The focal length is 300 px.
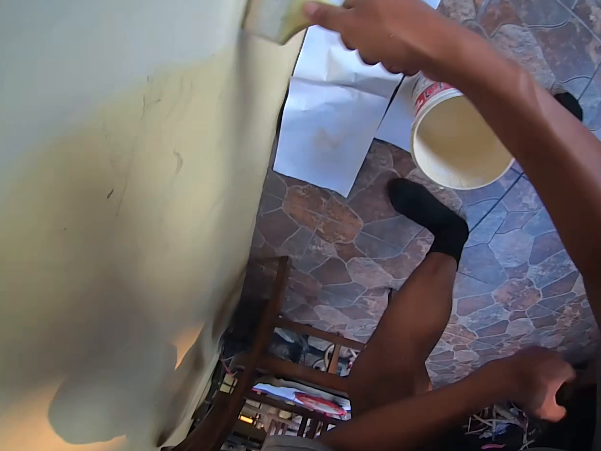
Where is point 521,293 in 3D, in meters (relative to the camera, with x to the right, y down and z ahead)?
(0.821, 0.266, 0.869)

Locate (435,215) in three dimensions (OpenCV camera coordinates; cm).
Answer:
(33.1, -2.3, 67.9)

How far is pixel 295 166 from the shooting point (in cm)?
76.2

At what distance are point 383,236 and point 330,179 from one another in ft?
0.83

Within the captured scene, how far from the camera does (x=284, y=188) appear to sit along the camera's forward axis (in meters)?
0.84

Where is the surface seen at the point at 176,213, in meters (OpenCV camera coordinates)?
(-0.158, -0.015, 0.357)

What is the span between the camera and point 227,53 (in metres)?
0.28

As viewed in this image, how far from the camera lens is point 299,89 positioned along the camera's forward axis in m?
0.59

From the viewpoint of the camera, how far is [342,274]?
41.58 inches

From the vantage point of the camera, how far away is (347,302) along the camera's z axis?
1.19m

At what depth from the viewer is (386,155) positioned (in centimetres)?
66.5

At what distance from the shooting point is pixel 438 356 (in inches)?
55.43

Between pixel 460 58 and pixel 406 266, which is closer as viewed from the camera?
pixel 460 58

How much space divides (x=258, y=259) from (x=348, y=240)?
41.0cm

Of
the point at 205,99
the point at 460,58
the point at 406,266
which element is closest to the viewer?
the point at 460,58

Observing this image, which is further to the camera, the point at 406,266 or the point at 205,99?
the point at 406,266

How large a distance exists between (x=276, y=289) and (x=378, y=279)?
36.1 centimetres

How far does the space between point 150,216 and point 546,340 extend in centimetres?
170.2

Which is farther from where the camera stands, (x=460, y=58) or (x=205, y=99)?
(x=205, y=99)

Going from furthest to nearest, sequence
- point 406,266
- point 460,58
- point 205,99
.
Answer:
point 406,266 > point 205,99 > point 460,58

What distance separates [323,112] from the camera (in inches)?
24.29

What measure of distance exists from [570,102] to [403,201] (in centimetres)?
48.4

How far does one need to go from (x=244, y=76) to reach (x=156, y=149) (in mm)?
179
